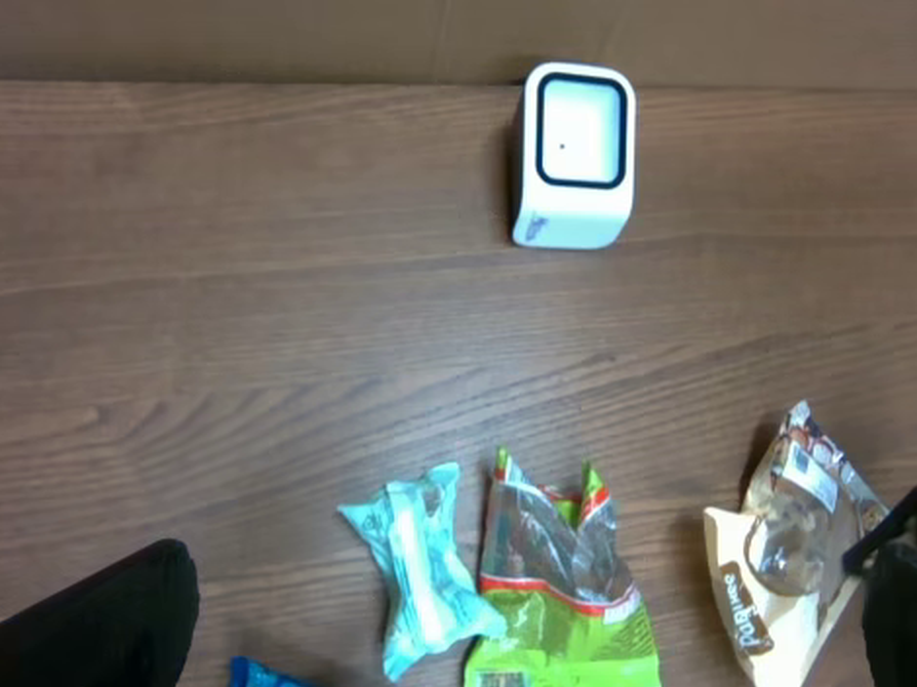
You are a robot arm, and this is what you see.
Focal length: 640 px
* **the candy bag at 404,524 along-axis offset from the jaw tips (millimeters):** 246
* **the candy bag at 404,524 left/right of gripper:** left
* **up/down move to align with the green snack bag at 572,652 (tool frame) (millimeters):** 299 down
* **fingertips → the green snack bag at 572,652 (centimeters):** 37.5
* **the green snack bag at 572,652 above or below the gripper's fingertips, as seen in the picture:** below
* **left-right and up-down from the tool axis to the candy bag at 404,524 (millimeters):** 75 left, 206 down
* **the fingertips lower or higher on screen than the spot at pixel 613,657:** higher
